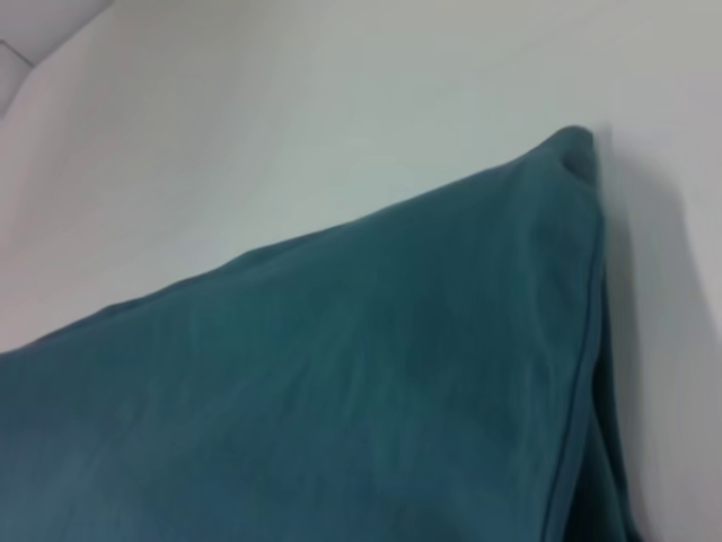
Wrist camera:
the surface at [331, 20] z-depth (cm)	54
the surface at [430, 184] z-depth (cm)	36
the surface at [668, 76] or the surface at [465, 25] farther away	surface at [465, 25]
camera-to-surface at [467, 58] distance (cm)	40
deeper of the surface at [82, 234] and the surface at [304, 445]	surface at [82, 234]
